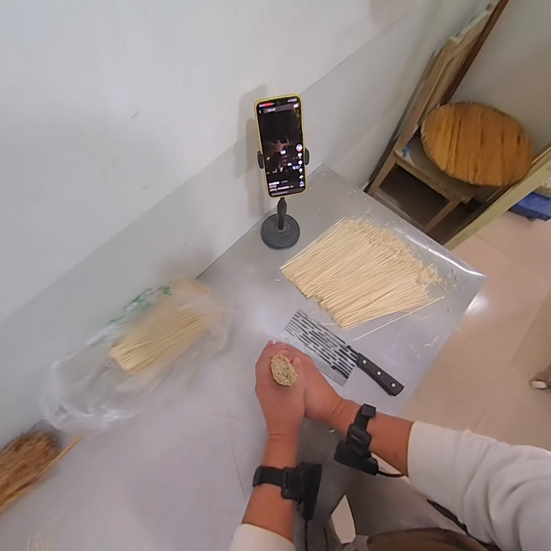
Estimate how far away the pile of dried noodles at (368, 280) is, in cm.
76.1
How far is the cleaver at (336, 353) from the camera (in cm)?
67.3
